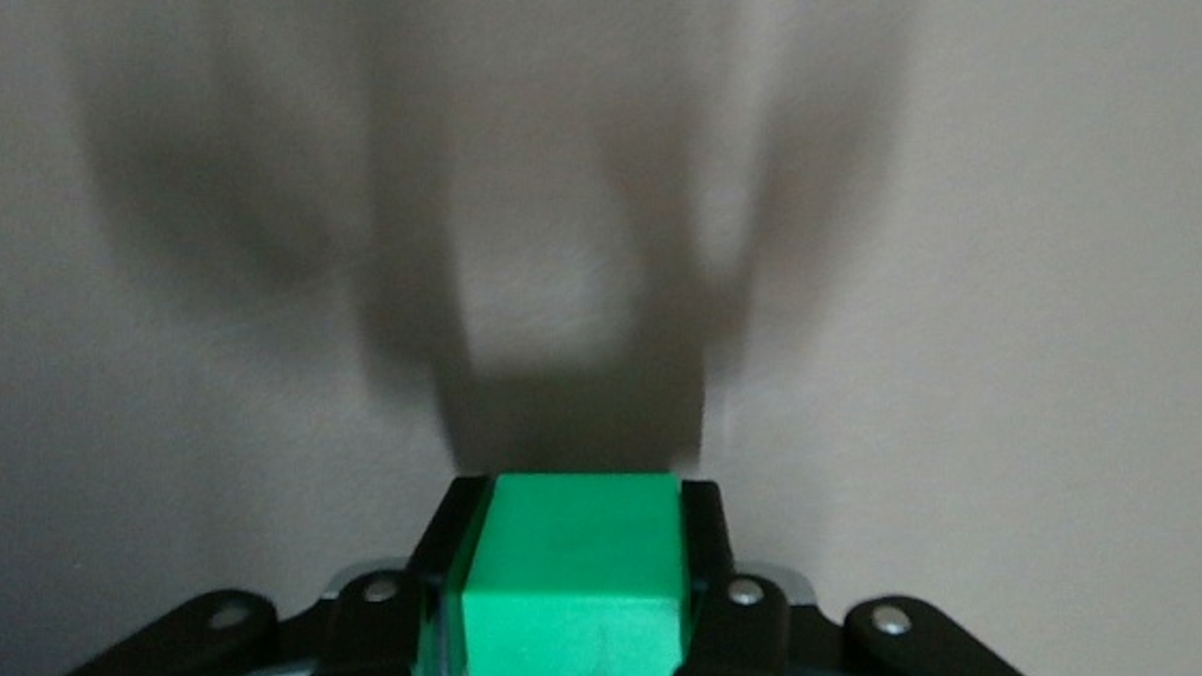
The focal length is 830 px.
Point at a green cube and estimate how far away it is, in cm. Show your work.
Pixel: (576, 591)
Opposite edges: (463, 614), (685, 614)
Size in the image = 685 - 463 = 222 px
Physical size ~ 3.2 cm
Distance from the camera = focal length * physical size / size in the image = 830 * 3.2 / 222 = 12.0 cm
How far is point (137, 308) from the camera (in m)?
0.155
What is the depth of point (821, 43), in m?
0.141
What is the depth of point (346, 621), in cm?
11.0
